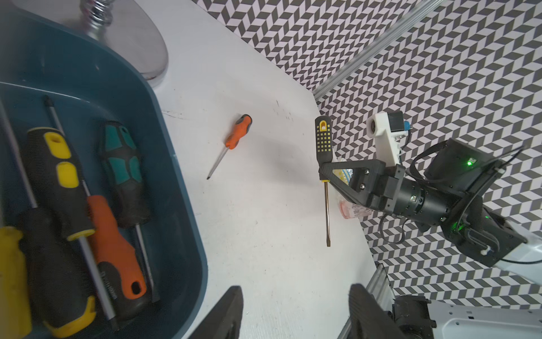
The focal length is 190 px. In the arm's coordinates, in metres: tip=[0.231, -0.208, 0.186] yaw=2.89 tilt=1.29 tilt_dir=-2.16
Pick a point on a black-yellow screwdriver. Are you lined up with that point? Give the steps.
Black-yellow screwdriver: pixel (323, 138)
Going straight down, the gripper lands at: (177, 308)
Offset right in the picture ≈ 0.104 m
Offset up in the picture ≈ 0.211 m
Picture right, in the arm's axes = (cos(yaw), sin(yaw)) = (cos(2.89), sin(2.89)) = (-0.969, 0.249)
Picture up, in the arm's axes = (-sin(yaw), cos(yaw)) = (-0.249, -0.969)
Move = offset right × picture right + offset up × picture up = 0.104 × (-0.969, 0.249) + 0.211 × (-0.249, -0.969) = (-0.153, -0.179) m
Target = tip + move = (0.231, -0.208) + (-0.153, -0.179) = (0.078, -0.387) m
Distance to move = √((-0.153)² + (-0.179)²) = 0.235 m
Lined up (within 0.02 m)? 0.235 ≥ 0.02, so no
